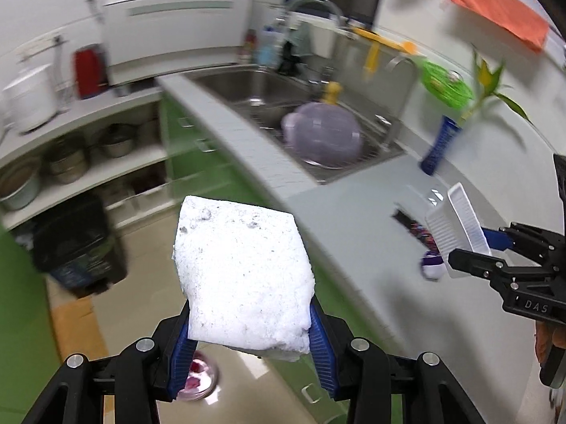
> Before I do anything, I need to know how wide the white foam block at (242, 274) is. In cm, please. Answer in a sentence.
From the image, the width of the white foam block at (242, 274) is estimated at 6 centimeters.
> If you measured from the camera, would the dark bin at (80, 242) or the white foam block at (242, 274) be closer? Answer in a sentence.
For the dark bin at (80, 242) versus the white foam block at (242, 274), closer to the camera is the white foam block.
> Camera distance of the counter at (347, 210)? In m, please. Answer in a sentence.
The z-distance from the camera to the counter at (347, 210) is 0.42 meters.
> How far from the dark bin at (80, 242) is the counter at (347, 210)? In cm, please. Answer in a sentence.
Measured in 3D, the distance from the counter at (347, 210) to the dark bin at (80, 242) is 97 centimeters.
